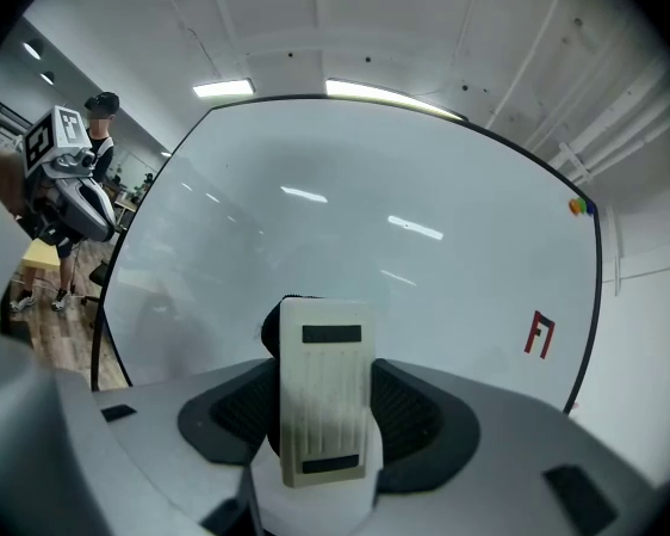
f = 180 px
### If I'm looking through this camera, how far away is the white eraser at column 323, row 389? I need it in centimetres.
Estimated at 7.9 cm.

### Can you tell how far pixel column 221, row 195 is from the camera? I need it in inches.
12.5 in.

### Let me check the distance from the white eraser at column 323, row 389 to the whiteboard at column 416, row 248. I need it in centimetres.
I get 20.2 cm.

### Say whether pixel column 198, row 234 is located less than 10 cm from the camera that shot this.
no

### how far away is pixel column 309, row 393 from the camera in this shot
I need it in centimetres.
Approximately 7.7 cm.

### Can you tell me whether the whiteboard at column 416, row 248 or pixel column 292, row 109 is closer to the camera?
The whiteboard at column 416, row 248 is nearer the lens.

